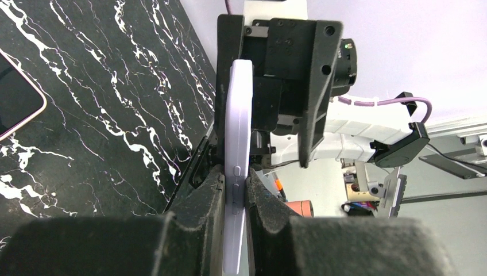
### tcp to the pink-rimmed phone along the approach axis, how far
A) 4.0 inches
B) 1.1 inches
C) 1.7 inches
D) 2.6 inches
A

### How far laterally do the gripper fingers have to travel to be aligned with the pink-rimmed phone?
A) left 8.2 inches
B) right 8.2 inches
A

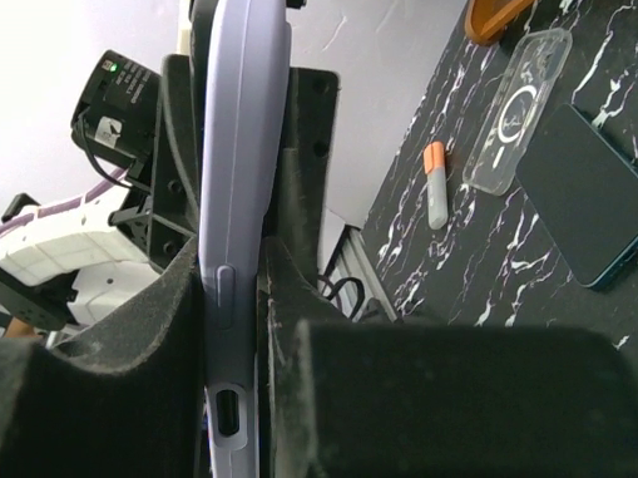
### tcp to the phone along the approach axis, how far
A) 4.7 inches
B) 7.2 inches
A

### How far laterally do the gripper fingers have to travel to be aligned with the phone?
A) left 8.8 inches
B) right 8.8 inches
B

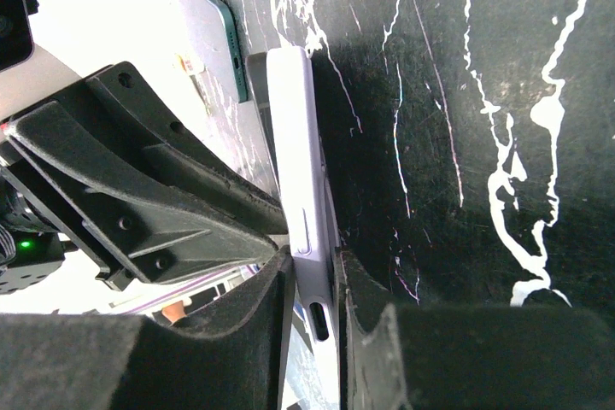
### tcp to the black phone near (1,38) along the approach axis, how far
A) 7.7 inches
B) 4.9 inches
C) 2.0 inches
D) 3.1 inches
D

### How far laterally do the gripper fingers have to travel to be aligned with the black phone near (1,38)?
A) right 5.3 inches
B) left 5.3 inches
B

